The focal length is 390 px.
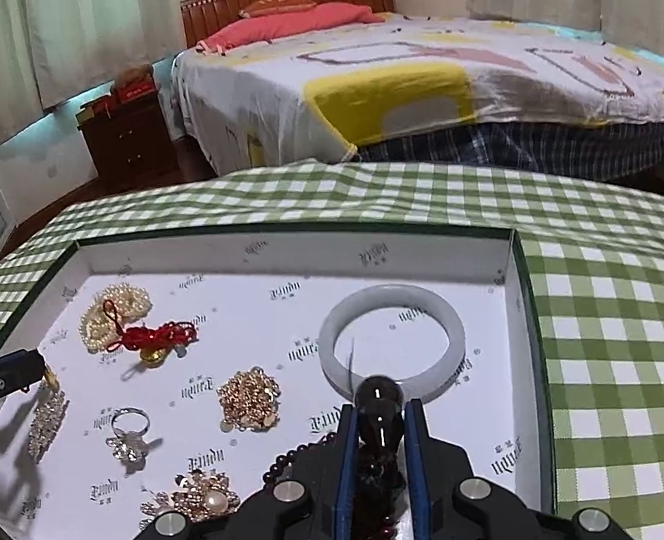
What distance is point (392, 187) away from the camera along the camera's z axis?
0.346 meters

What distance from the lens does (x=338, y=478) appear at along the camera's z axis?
0.259ft

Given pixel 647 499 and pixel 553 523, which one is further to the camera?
pixel 647 499

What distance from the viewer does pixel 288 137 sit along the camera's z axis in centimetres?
43.2

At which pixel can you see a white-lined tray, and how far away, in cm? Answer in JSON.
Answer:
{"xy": [523, 333], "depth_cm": 14.7}

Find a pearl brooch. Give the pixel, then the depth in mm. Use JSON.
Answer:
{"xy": [202, 498], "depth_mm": 129}

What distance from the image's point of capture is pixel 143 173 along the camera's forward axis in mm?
1898

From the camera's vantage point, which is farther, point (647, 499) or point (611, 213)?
point (611, 213)

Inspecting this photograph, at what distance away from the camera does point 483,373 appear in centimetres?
15.8

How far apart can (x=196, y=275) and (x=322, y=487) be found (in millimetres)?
204

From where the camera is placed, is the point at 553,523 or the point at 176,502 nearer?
the point at 553,523

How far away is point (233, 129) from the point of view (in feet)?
2.297

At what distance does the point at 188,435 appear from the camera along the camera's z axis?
6.26 inches

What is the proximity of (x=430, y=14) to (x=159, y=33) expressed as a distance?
1584mm

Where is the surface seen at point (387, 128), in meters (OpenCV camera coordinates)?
(0.061, -0.166, 0.428)

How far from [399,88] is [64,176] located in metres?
2.369

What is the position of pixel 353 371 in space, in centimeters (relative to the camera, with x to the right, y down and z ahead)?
(1.0, 4.6, 17.2)

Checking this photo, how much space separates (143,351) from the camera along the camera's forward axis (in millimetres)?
198

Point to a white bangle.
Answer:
[392,340]

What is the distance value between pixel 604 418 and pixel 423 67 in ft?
1.425

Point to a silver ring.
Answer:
(128,432)
